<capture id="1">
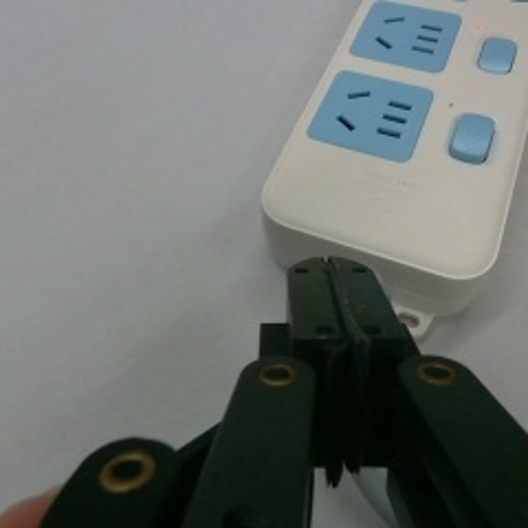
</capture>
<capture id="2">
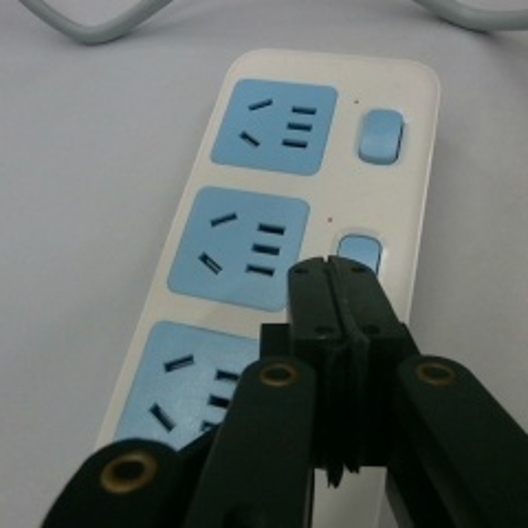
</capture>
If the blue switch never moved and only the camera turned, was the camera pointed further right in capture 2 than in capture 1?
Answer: yes
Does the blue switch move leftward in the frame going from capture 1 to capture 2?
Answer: yes
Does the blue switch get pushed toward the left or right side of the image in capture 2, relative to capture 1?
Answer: left
